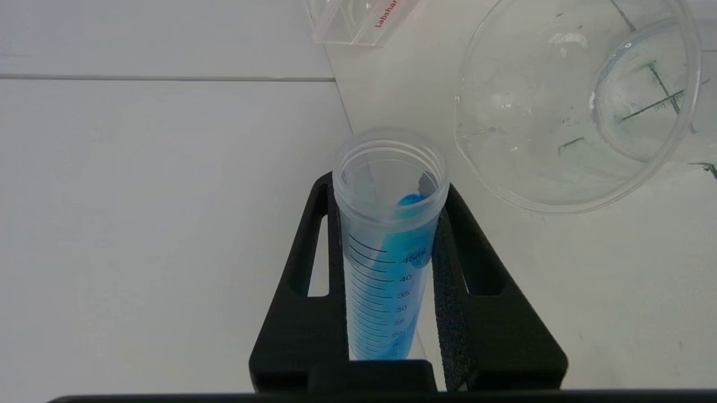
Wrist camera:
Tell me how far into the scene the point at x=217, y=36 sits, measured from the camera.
0.386 metres

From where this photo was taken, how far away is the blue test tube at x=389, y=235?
0.102 metres

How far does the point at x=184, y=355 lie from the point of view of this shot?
0.280 metres

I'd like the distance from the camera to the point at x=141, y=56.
0.344 metres

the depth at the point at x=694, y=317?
0.186 metres

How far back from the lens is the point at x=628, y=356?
0.217 metres

